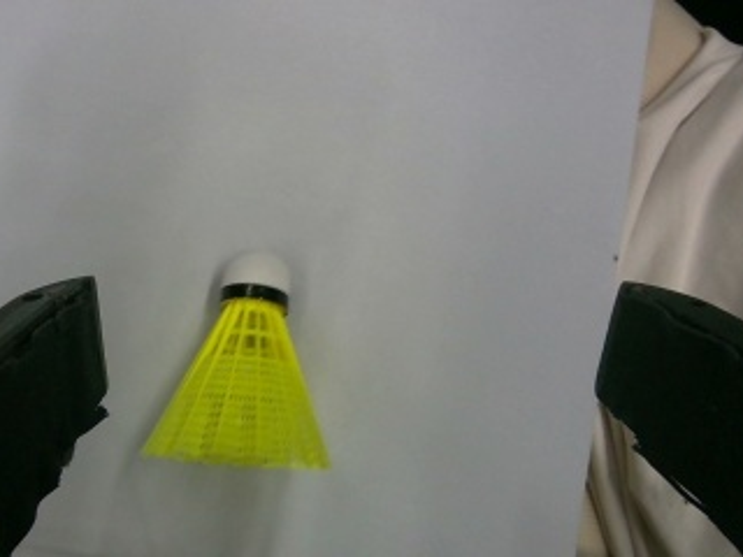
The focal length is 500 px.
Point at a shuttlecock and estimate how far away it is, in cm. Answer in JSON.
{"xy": [237, 421], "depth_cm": 15.9}
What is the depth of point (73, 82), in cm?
21.0
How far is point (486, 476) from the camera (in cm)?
21.0
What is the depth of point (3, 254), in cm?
20.0
